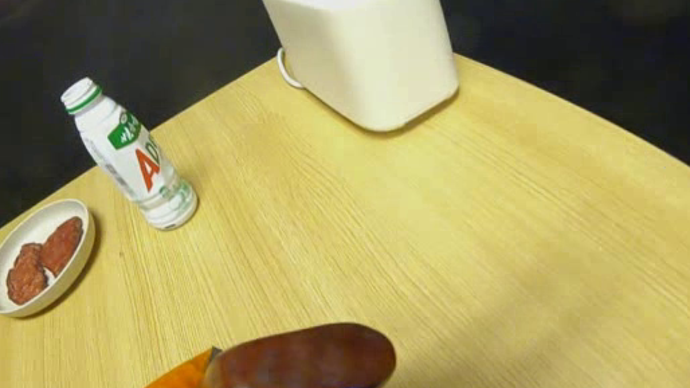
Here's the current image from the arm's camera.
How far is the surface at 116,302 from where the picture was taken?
Roughly 382 millimeters from the viewpoint.
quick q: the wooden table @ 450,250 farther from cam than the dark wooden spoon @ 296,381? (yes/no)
Yes.
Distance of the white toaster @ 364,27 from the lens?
About 324 millimeters.
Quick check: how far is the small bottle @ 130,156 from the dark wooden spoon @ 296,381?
Just about 358 millimeters.
